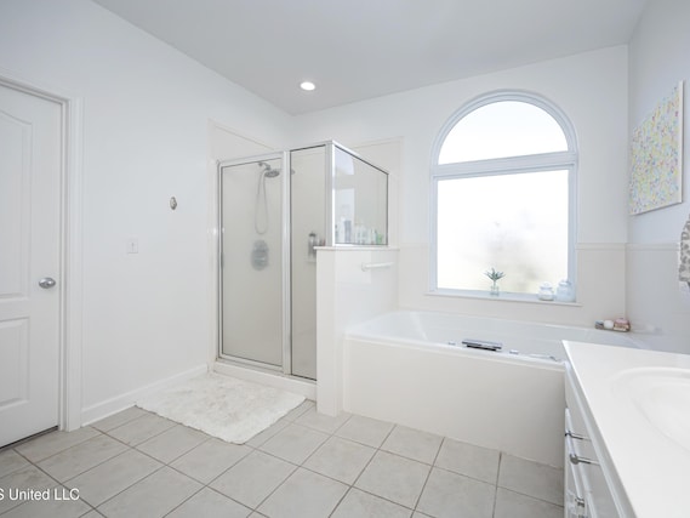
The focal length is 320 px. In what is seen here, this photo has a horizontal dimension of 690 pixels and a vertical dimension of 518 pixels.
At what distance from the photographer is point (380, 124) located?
132 inches

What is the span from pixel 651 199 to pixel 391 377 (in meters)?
2.02

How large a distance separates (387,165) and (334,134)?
30.8 inches

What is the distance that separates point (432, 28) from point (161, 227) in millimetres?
2526

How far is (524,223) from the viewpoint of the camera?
9.31 feet

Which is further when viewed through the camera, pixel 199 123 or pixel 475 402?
pixel 199 123

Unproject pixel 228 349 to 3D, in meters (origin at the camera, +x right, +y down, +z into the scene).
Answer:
(-1.06, 0.83, 3.00)

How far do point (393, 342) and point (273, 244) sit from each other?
1308 millimetres

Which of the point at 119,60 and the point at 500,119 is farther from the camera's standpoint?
the point at 500,119

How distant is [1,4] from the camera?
71.3 inches

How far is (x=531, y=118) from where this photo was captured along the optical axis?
2.79 metres

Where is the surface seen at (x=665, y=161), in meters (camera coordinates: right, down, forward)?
(1.86, -0.56, 1.77)

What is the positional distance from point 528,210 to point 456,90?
1.32 m

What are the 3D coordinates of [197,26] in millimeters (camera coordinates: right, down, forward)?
(-1069, -1695, 2402)

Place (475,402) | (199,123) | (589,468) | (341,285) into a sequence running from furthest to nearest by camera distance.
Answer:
(199,123) > (341,285) > (475,402) > (589,468)

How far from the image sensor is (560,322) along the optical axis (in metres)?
2.61

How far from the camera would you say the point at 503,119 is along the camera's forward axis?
9.51ft

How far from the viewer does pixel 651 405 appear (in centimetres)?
76

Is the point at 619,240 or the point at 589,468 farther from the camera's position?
the point at 619,240

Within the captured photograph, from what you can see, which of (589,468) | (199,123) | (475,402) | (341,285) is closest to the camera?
(589,468)

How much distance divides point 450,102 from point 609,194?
1579 mm

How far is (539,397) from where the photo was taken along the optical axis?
1.70 meters

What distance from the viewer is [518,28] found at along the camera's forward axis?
7.46ft
